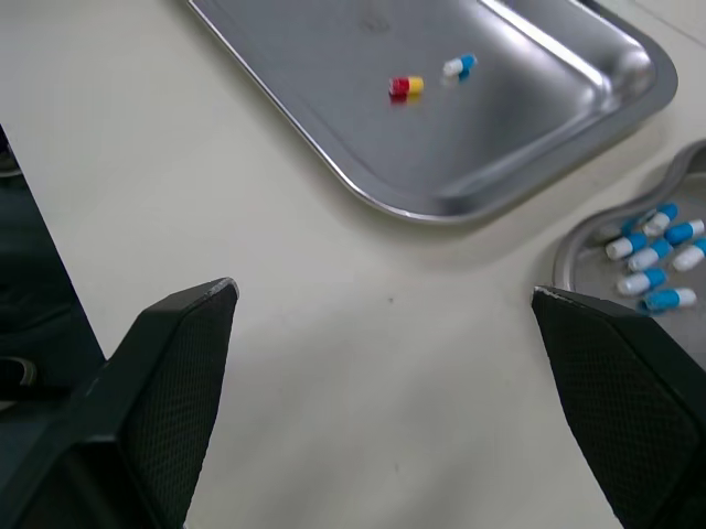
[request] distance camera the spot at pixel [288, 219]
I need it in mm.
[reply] Approx. 191 mm.
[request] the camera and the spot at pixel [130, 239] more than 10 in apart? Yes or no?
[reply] No.
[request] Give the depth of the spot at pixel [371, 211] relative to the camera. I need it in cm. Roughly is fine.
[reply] Approx. 20 cm.
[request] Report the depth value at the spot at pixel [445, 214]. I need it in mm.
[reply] Approx. 171 mm.
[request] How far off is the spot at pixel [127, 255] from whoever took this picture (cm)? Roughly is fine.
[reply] Approx. 18 cm.
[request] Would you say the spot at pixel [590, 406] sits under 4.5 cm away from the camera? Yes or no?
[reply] No.
